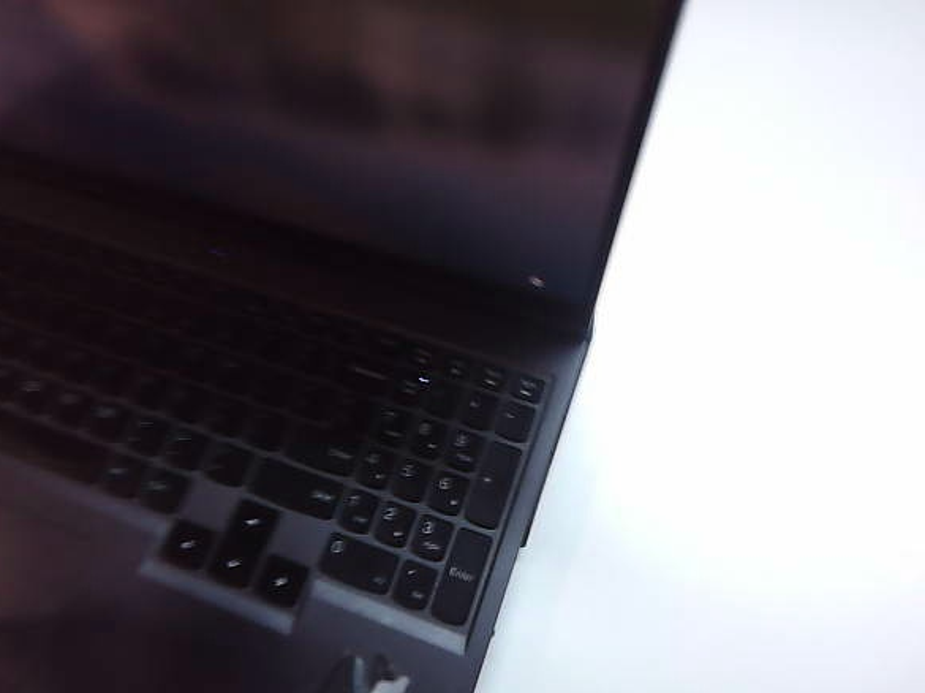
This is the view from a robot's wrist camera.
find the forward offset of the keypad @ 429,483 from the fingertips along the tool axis 16.1 centimetres
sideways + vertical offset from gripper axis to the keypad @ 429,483 right 0.6 centimetres, down 10.5 centimetres
